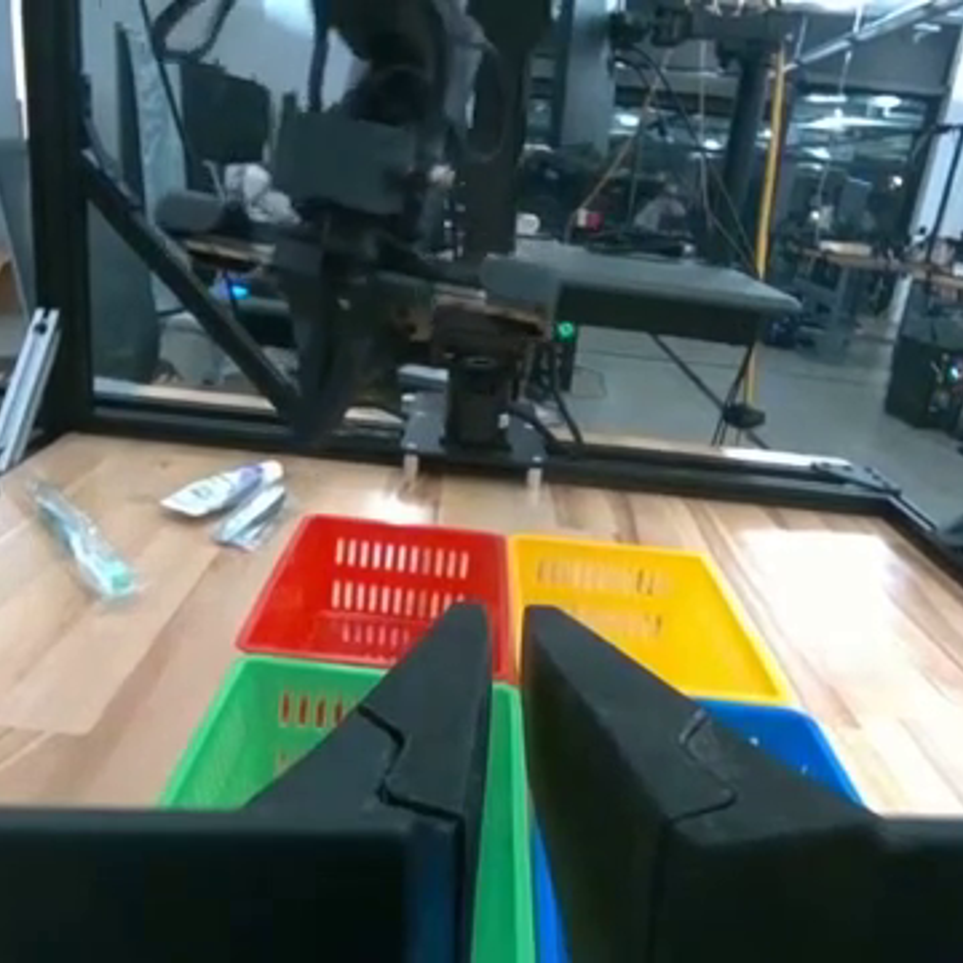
Do we move right or left to line up with the green basket at [279, 704]? Tell me briefly. Going by the photo, left.
Tell me whether the jaws would still fall short of the yellow basket at [643, 592] once pushed 6 in along their axis. Yes.
Moving forward 20 in along where it's aimed, does the hand stay short of the red basket at [370, 576]? No.
